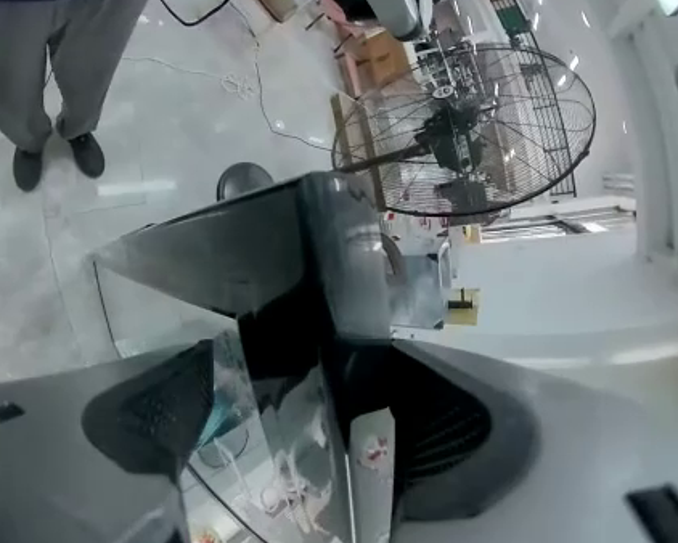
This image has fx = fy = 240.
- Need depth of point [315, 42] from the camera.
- 68.5in.
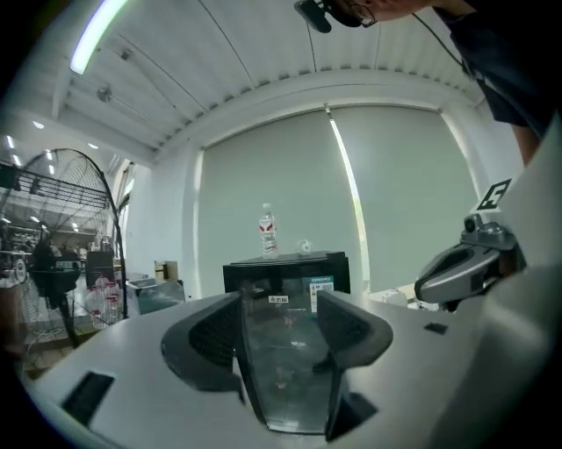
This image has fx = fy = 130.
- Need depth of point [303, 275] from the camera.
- 14.4in.
